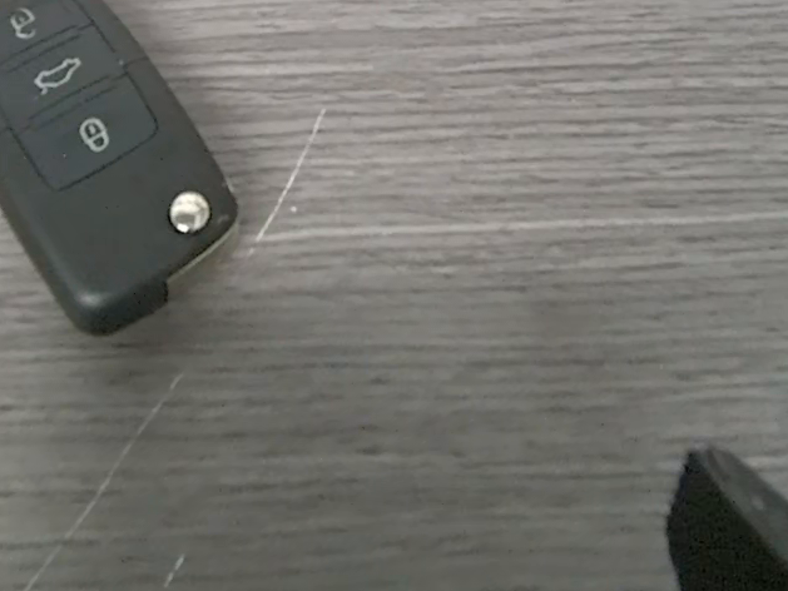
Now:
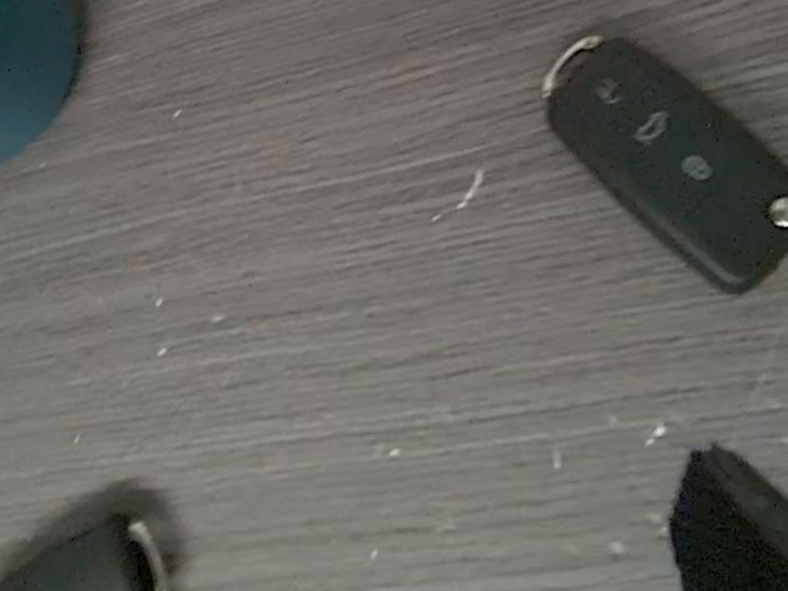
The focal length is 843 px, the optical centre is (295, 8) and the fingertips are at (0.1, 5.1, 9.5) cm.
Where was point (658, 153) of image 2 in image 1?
[52, 108]
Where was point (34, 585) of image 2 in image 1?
out of view
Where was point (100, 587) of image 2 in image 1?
out of view
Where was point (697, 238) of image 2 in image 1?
[59, 233]
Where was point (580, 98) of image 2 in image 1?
out of view
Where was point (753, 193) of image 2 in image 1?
[156, 181]
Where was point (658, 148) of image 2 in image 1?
[54, 101]
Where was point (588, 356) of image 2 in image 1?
out of view
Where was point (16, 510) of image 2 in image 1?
out of view
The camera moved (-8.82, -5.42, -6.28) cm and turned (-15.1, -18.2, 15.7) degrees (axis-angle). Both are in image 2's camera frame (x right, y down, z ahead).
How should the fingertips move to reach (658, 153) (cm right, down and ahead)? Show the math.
Match in image 1: (52, 108)
Lens distortion: small
With the camera's turn undone = (52, 108) rotated by (15.1, 18.2, -15.7) degrees = (329, -90)
Disparity in x = 329 - 658 = -329 px
Pixels from centre = 329 - 295 = 34 px
Depth = (focal length * move right - pixels from centre * move ahead) / disparity = (843 * (-8.82) - 34 * (-6.28)) / (-329) = (-7435.26 - (-213.52)) / (-329) = -7221.74 / (-329) = 22.0 cm
Right of the camera ~ 9.5 cm
Down from the camera ~ 3.5 cm
From the fingertips = (right, down, depth) - fingertips = (9.5, 3.5, 22.0) - (0.1, 5.1, 9.5) = (9.4, -1.6, 12.5) cm
Between the fingers? no
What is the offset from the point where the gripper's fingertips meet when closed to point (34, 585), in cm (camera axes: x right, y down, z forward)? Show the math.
Match in image 1: out of view, so can't triangulate
Depth by eye ~ 25.5 cm
Right of the camera ~ -7.9 cm
Down from the camera ~ 16.3 cm
From the fingertips = (right, down, depth) - fingertips = (-7.9, 16.3, 25.5) - (0.1, 5.1, 9.5) = (-8.0, 11.2, 16.0) cm
Between the fingers? no
